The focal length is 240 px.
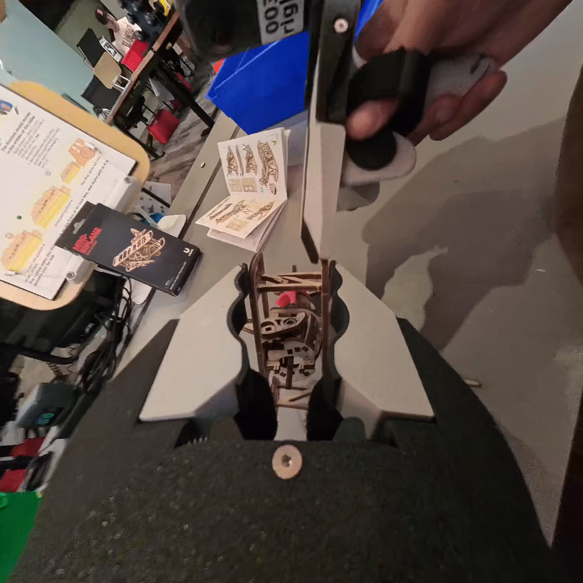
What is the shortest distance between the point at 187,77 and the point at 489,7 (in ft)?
20.515

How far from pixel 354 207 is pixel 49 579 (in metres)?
0.207

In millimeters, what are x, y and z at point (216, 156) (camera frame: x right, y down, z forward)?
(-182, -328, 596)

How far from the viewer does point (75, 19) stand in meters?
4.932

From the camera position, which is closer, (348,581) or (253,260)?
(348,581)

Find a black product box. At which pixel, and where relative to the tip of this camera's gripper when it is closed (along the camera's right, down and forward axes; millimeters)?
(132, 249), offset (-268, -56, 259)

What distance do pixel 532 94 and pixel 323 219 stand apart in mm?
240

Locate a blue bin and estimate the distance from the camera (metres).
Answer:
(261, 85), 0.401 metres

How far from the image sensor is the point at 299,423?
219 millimetres

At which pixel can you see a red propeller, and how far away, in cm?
(285, 299), 16.8 cm

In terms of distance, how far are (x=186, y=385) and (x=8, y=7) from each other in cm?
826.1

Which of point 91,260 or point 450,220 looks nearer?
point 450,220

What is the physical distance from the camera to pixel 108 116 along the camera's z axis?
10.617 feet

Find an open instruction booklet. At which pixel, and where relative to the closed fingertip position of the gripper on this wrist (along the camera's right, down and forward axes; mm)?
(252, 186), offset (-64, -158, 249)

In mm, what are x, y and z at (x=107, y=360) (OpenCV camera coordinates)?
(-357, 133, 473)

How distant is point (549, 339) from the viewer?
146mm

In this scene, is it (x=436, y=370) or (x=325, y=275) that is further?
(x=325, y=275)

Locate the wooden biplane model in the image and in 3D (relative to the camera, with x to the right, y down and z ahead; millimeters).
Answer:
(288, 328), at (-2, 23, 155)

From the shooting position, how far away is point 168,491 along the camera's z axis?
0.149 ft

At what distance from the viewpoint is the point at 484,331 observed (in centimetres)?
16.6

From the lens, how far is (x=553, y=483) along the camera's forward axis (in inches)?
4.96

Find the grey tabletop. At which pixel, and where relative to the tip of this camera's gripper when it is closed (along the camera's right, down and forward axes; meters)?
[473,315], offset (0.129, 0.032, 0.021)

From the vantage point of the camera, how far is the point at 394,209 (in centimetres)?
24.5
